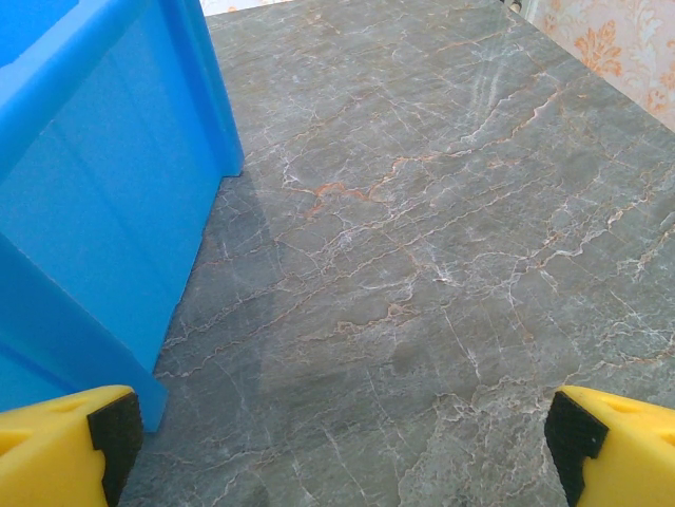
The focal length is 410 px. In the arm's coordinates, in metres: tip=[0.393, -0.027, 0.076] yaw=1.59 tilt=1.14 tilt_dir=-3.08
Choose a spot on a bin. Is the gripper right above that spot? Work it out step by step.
Bin: at (127, 158)
Going straight down, the gripper lands at: (358, 465)
Offset right in the picture ~ -0.073 m
Offset up in the picture ~ 0.078 m
Picture right, in the arm's axes = (cos(yaw), sin(yaw)) = (cos(1.59), sin(1.59)) = (-0.019, 1.000)
Picture up, in the arm's axes = (-sin(yaw), cos(yaw)) = (-1.000, -0.019)
Move = offset right * picture right + offset up * picture up = -0.073 * (-0.019, 1.000) + 0.078 * (-1.000, -0.019) = (-0.077, -0.074) m
Goal = tip + move = (0.393, -0.027) + (-0.077, -0.074) = (0.316, -0.101) m
Length of the move = sqrt((-0.077)**2 + (-0.074)**2) = 0.107 m
Lined up (within 0.02 m)? 0.107 >= 0.02, so no
